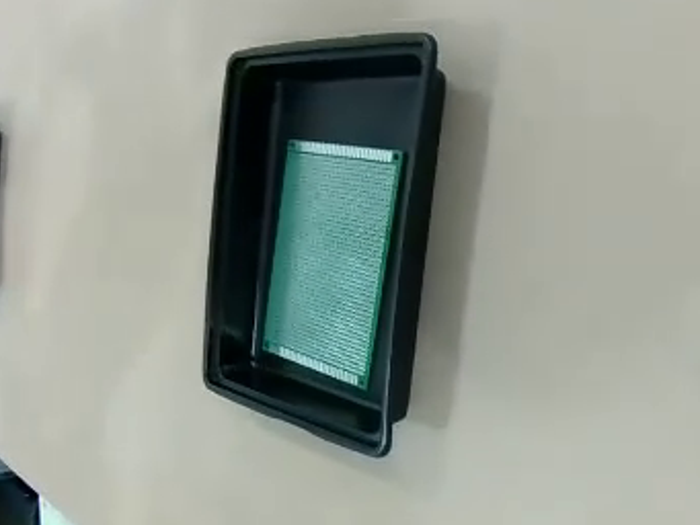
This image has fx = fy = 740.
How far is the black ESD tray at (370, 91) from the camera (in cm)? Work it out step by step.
Actual span ≈ 18.9 cm
Edges: (300, 426), (339, 40)
Span in pixels = √((339 - 300)² + (426 - 40)²) = 388 px
Distance from the camera = focal length × actual span / span in pixels = 740 × 18.9 / 388 = 36.0 cm
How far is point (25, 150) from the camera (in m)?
0.61
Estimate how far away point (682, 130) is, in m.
0.26
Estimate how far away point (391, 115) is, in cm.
34.5
